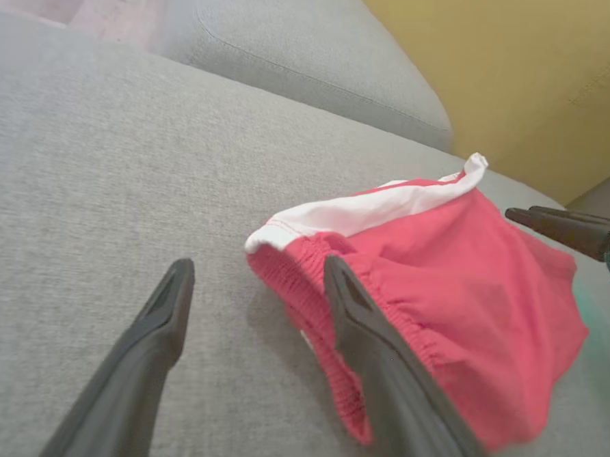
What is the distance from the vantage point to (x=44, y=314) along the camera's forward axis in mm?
114

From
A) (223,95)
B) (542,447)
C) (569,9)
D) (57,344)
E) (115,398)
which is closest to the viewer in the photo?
(115,398)

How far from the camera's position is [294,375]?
0.496 feet

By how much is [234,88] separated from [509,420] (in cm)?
29.5

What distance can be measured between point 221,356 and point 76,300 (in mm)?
65

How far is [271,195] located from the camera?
217 mm

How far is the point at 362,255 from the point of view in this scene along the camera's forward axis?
157mm

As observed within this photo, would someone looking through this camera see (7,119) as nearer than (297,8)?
Yes

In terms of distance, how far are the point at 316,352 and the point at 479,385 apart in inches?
2.58

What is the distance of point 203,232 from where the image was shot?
17.3 cm

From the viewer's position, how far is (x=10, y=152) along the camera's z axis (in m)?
0.146

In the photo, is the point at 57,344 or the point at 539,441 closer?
the point at 57,344

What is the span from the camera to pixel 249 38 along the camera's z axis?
1.620 ft

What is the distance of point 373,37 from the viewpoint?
77.0 centimetres

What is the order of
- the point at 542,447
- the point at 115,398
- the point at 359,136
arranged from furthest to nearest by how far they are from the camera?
the point at 359,136, the point at 542,447, the point at 115,398

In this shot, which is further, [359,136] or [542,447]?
[359,136]

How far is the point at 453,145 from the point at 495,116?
0.092 m

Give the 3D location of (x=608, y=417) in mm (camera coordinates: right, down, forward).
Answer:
(225, 140, 260)

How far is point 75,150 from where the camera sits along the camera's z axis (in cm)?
16.6

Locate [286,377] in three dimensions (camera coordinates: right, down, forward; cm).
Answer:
(-0.8, 6.7, 14.9)

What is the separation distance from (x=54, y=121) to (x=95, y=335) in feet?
0.432

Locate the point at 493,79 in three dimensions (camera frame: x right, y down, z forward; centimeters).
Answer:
(37.6, -30.0, 72.3)

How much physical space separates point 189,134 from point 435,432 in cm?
21.4
